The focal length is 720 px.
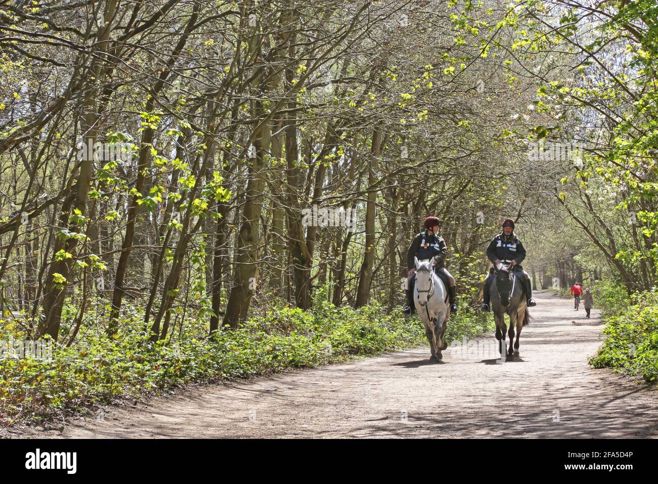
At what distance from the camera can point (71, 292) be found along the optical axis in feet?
46.0

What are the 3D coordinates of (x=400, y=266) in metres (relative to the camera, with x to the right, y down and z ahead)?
(3.08, 1.03, 30.78)

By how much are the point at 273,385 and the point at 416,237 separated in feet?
17.7

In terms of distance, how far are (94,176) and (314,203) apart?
7637 mm

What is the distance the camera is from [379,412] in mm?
8844

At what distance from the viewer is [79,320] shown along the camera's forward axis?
10.7m

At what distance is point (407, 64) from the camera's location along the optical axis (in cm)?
1680

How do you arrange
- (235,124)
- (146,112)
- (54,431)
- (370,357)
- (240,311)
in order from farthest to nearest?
(370,357)
(240,311)
(235,124)
(146,112)
(54,431)

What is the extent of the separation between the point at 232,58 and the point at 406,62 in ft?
14.9

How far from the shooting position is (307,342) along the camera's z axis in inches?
630

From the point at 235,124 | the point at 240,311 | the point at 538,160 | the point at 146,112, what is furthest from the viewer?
the point at 538,160

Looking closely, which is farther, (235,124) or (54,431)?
(235,124)

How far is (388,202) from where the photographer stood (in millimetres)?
30969

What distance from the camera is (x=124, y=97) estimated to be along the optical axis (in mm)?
13438

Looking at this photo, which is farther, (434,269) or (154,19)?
(434,269)

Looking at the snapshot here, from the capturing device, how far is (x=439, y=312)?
1565 centimetres

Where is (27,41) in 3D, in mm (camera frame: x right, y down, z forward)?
(-4182, -2780, 9930)

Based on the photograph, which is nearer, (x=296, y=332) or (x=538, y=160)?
(x=296, y=332)

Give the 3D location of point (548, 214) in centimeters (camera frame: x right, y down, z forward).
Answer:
(1045, -129, 3416)

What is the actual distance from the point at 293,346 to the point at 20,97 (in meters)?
7.27

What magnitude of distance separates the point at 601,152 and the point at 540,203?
1539 centimetres
